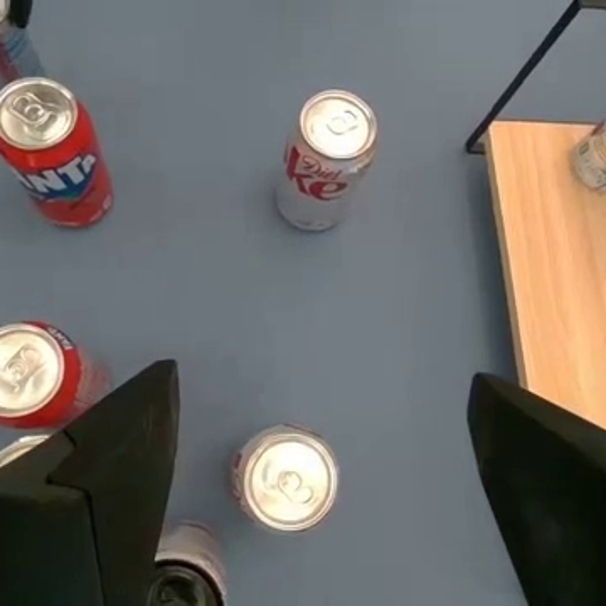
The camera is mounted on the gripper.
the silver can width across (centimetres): 6.3
